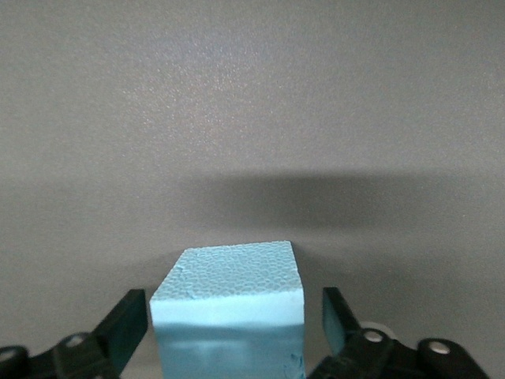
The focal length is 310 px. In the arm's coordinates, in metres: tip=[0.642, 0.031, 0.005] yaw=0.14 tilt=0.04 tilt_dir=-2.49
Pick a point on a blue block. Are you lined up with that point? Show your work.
Blue block: at (226, 307)
Where the gripper would land: (235, 308)
Error right in the picture ≈ 0.003 m
Error up in the picture ≈ 0.027 m
Picture right, in the arm's axes = (cos(yaw), sin(yaw)) = (cos(0.14), sin(0.14)) = (0.990, 0.140)
Picture up, in the arm's axes = (-sin(yaw), cos(yaw)) = (-0.140, 0.990)
Move = error right × picture right + error up × picture up = 0.003 × (0.990, 0.140) + 0.027 × (-0.140, 0.990) = (-0.001, 0.027) m
Goal = tip + move = (0.642, 0.031) + (-0.001, 0.027) = (0.641, 0.058) m
Length of the move = √((-0.001)² + 0.027²) = 0.027 m
Lined up (within 0.02 m)? 0.027 ≥ 0.02, so no
